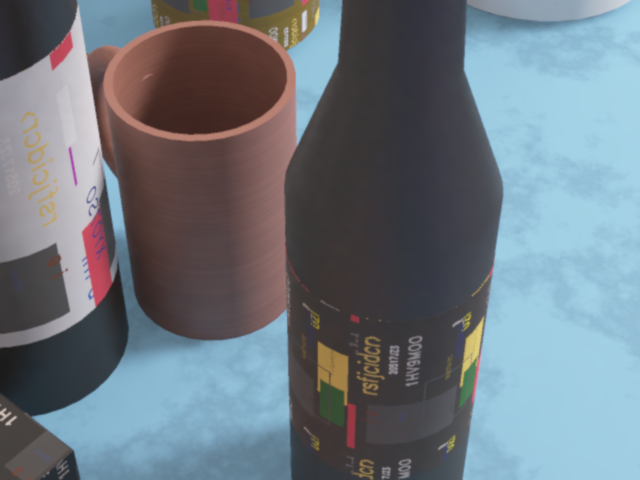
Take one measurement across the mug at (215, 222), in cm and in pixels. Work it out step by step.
Physical size ≈ 12.0 cm
Edge pixels: (184, 22), (234, 337)
Apparent size = √((234 − 184)² + (337 − 22)²) = 319 px
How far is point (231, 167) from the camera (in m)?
0.43
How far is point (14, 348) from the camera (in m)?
0.44
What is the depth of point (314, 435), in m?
0.40
